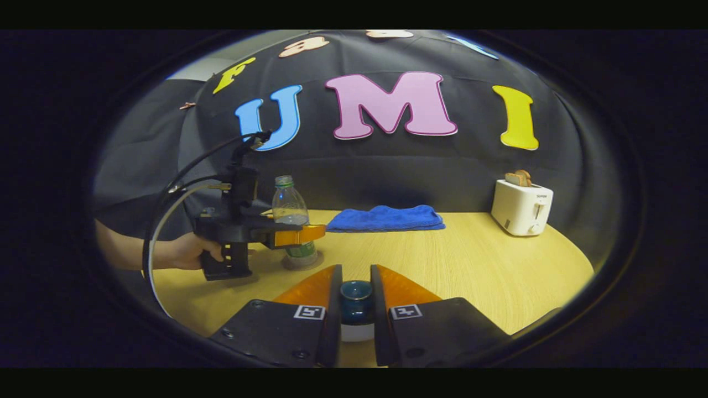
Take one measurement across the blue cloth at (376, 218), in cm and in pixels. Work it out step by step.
Actual span ≈ 35.2 cm
Opposite edges: (332, 220), (440, 216)
Span in pixels = √((440 − 332)² + (220 − 216)²) = 108 px
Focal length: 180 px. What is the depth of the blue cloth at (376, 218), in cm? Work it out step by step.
Depth = focal length × actual span ÷ span in pixels = 180 × 35.2 ÷ 108 = 58.7 cm
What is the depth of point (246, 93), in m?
0.541
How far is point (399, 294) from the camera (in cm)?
8.9
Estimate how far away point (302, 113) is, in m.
0.530
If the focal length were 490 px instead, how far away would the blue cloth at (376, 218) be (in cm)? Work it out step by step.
Depth = focal length × actual span ÷ span in pixels = 490 × 35.2 ÷ 108 = 159.7 cm
